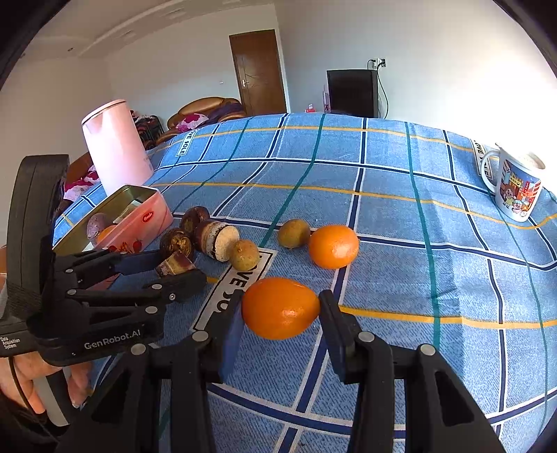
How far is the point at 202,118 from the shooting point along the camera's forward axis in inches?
112.47

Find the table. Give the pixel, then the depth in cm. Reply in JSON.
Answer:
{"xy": [383, 167], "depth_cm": 28.2}

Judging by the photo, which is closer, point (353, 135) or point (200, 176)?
point (353, 135)

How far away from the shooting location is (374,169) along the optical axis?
0.283 m

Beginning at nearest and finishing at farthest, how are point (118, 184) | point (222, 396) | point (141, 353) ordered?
1. point (141, 353)
2. point (222, 396)
3. point (118, 184)

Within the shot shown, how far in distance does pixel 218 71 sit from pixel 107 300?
4.431 metres

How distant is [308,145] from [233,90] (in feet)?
13.602

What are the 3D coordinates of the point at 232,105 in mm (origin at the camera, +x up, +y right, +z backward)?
(2233, -807, -2971)

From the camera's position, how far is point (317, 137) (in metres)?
0.333

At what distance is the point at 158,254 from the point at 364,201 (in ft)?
0.733

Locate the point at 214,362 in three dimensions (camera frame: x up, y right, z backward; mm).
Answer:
(-43, -23, -63)

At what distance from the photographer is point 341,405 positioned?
0.092m

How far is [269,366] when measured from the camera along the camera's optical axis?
118mm

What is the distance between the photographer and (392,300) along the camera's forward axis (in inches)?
5.35

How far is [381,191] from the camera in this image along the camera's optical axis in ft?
0.792

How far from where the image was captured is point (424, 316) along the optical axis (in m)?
0.119

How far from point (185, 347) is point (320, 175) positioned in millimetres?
269

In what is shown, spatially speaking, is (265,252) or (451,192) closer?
(265,252)

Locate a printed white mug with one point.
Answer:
[515,188]

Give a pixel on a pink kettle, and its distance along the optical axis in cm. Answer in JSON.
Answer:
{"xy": [117, 146], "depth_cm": 31.9}
